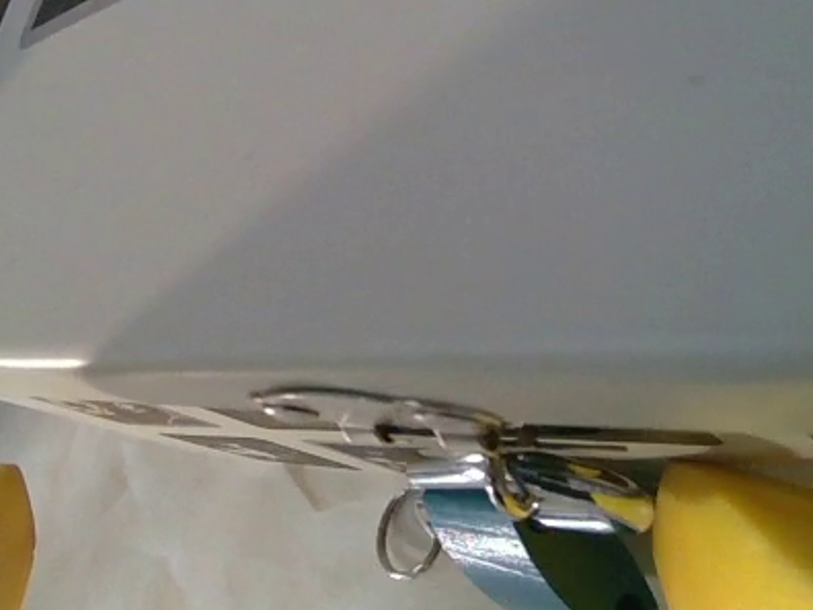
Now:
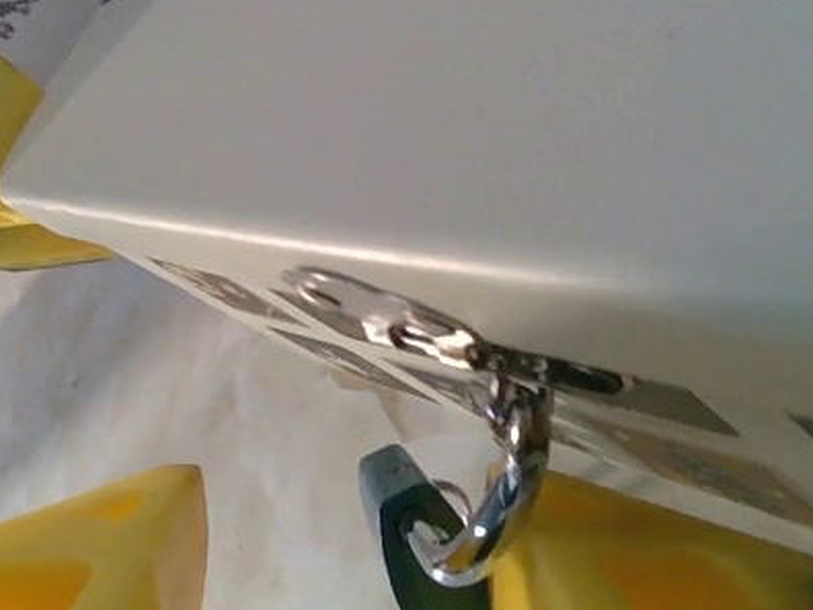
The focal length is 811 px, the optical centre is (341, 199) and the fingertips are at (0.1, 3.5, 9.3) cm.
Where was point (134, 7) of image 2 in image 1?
out of view
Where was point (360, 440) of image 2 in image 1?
[271, 514]
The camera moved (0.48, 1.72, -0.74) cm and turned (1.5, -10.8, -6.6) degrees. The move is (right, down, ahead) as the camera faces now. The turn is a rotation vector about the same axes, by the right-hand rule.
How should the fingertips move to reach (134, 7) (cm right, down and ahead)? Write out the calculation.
Same point in image 1: out of view, so can't triangulate
Estimated depth: about 14.6 cm
Right of the camera = (x - centre x) * depth / focal length = (134 - 341) * 14.6 / 811 = -3.7 cm
Down from the camera = (y - centre y) * depth / focal length = (7 - 199) * 14.6 / 811 = -3.5 cm
From the fingertips = (right, down, depth) - fingertips = (-3.7, -3.5, 14.6) - (0.1, 3.5, 9.3) = (-3.8, -7.0, 5.3) cm
Between the fingers? no
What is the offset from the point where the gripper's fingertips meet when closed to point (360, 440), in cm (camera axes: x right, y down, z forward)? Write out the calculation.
Same point in image 1: (271, 514)
Lens distortion: small
With the camera's turn undone = (271, 514) rotated by (-1.5, 10.8, 6.6) degrees = (387, 536)
Disparity in y = 536 - 440 = 96 px
Pixels from centre = 536 - 199 = 337 px
Depth = (focal length * move down - pixels from centre * move ahead) / disparity = (811 * 1.72 - 337 * (-0.74)) / 96 = (1394.92 - (-249.38)) / 96 = 1644.3 / 96 = 17.1 cm
Right of the camera = (x - centre x) * depth / focal length = (360 - 341) * 17.1 / 811 = 0.4 cm
Down from the camera = (y - centre y) * depth / focal length = (440 - 199) * 17.1 / 811 = 5.1 cm
From the fingertips = (right, down, depth) - fingertips = (0.4, 5.1, 17.1) - (0.1, 3.5, 9.3) = (0.3, 1.6, 7.8) cm
Between the fingers? no
